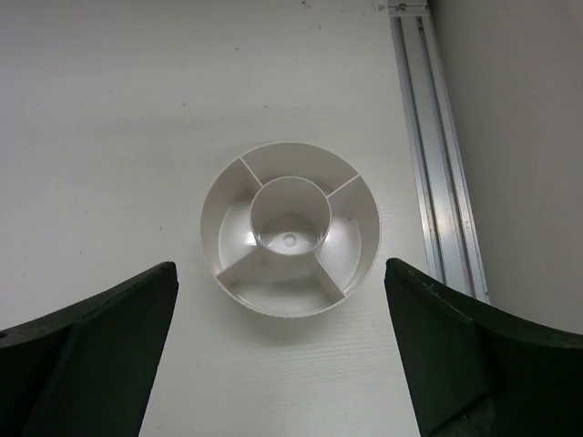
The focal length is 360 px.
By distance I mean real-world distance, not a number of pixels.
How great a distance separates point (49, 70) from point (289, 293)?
0.405m

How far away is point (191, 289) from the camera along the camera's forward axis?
36.9cm

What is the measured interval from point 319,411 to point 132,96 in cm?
40.8

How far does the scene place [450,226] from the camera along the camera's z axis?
0.408m

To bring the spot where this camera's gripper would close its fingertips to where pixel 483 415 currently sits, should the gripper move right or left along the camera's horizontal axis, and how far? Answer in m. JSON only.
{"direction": "right", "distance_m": 0.044}

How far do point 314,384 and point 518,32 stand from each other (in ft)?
1.290

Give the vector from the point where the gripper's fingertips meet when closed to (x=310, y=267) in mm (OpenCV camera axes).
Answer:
(20, 20, 162)

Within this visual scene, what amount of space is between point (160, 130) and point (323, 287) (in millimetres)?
262

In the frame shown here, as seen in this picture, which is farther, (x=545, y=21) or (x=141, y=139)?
(x=141, y=139)

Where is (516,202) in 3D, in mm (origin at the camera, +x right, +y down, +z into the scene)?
(221, -18, 353)

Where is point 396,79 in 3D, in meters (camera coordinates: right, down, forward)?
(0.127, -0.174, 0.441)

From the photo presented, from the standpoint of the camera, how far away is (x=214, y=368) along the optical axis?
1.145 ft

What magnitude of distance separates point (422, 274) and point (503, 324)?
43 millimetres

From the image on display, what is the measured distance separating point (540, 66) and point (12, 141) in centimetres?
55.8

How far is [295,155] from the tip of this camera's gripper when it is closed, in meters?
0.193

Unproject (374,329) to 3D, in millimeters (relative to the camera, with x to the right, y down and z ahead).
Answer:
(82, 108, 360)

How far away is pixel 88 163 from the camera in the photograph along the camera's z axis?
408 mm

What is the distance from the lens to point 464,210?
414 millimetres

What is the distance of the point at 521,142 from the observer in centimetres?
34.5

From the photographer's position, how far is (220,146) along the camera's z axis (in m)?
0.414

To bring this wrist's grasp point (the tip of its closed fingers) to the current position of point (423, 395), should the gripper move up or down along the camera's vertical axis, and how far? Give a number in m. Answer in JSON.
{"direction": "down", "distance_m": 0.033}

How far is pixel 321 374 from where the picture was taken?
0.348 metres

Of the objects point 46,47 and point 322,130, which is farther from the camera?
point 46,47

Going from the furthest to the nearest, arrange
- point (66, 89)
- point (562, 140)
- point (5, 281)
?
1. point (66, 89)
2. point (5, 281)
3. point (562, 140)

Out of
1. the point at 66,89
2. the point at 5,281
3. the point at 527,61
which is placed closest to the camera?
the point at 527,61

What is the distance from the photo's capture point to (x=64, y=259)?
0.377m

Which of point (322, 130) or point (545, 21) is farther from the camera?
point (322, 130)
